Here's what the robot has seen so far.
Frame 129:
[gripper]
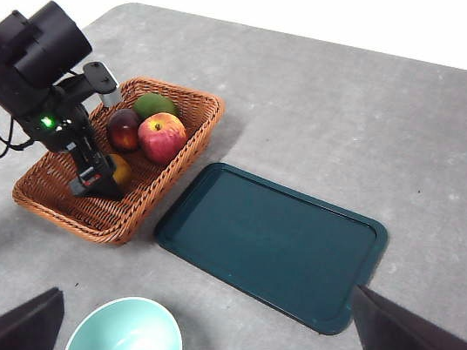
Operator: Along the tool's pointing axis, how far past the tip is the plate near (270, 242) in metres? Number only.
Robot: 0.343
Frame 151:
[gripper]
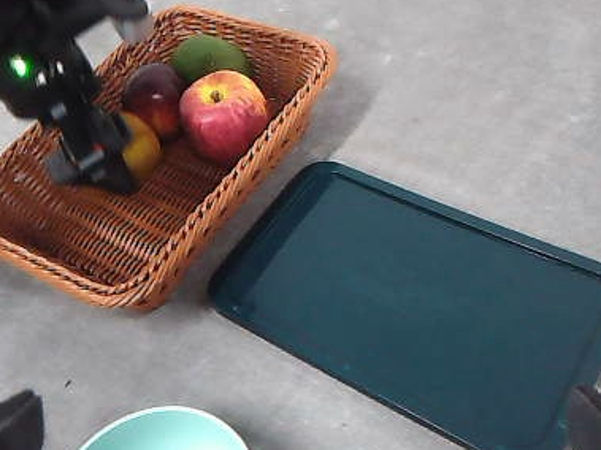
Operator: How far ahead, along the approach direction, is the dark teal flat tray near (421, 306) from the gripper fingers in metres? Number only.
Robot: 0.342
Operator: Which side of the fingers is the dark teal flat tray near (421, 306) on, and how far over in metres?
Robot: right 0.081
